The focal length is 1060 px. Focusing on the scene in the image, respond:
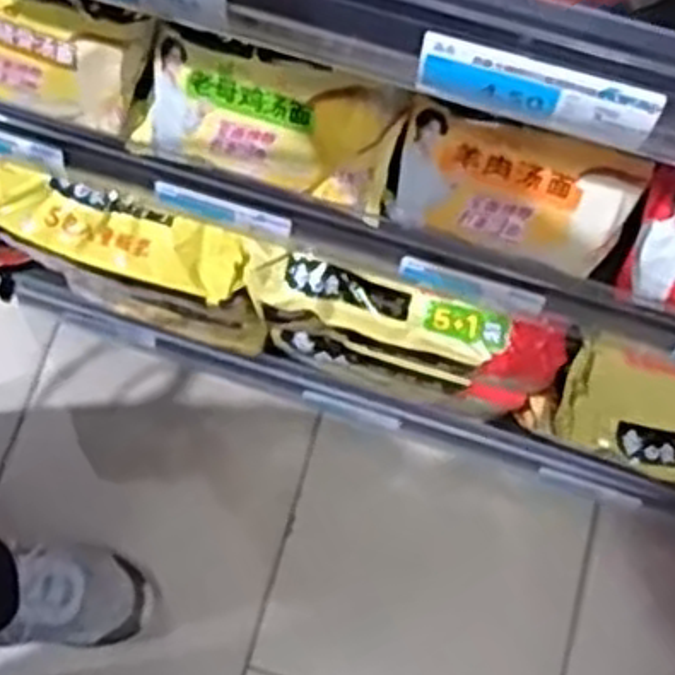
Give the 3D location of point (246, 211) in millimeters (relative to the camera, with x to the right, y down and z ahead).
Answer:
(-61, -87, 715)

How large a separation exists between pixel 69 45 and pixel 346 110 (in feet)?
0.583

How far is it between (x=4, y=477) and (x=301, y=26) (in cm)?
85.5

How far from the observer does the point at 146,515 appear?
1156 millimetres

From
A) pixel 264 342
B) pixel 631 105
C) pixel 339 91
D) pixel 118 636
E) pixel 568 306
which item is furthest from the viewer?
pixel 118 636

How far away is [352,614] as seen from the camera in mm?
1155

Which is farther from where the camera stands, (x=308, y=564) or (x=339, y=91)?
(x=308, y=564)

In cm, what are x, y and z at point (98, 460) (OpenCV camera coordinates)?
(-25.6, 12.7, 116.6)

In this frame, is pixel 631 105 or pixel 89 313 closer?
pixel 631 105

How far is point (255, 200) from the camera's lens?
0.702 metres

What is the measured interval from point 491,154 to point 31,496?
0.729 metres

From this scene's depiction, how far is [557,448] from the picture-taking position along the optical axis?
103.5 centimetres

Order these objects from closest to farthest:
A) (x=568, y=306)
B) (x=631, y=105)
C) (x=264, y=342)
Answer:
(x=631, y=105) → (x=568, y=306) → (x=264, y=342)

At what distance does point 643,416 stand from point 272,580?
525mm

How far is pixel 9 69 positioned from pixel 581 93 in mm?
416

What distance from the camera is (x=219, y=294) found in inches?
30.38

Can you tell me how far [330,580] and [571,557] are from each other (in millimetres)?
251

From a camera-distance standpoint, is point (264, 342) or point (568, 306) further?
point (264, 342)

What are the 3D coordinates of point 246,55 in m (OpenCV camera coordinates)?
(-0.055, -0.172, 0.630)

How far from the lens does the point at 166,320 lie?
3.187 feet

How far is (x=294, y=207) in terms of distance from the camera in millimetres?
697

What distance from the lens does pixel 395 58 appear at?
42.2 centimetres

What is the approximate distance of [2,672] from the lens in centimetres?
112.0
